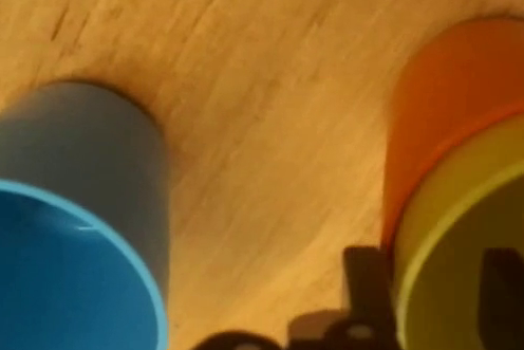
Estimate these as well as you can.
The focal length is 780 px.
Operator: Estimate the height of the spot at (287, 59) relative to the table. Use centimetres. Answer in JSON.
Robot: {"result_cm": 0.0}
